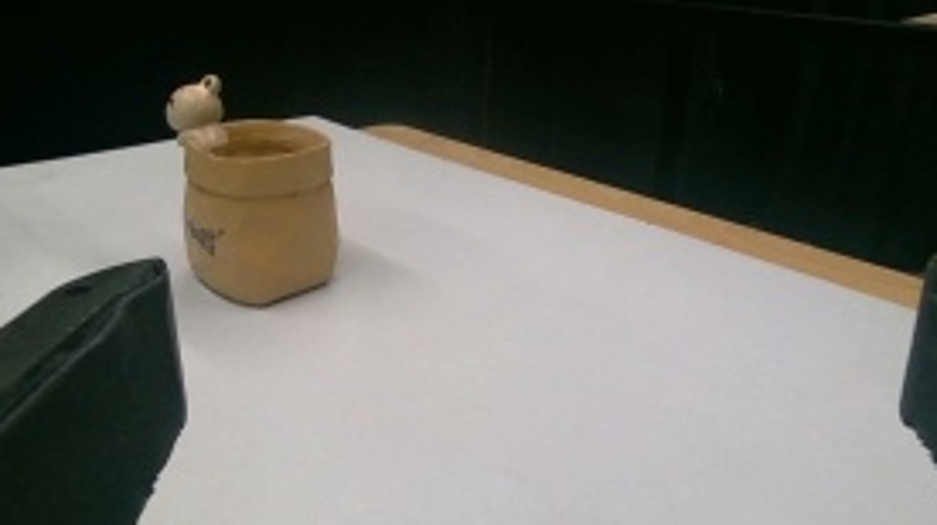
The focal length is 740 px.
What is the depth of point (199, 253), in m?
0.37
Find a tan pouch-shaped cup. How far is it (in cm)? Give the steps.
Pixel: (260, 213)
Endpoints: (185, 213), (335, 213)
Size in pixels = 335 − 185 = 150 px
Actual size ≈ 7.4 cm
Depth = focal length × actual size ÷ size in pixels = 740 × 7.4 ÷ 150 = 36.5 cm
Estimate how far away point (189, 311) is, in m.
0.36
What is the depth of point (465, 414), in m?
0.29
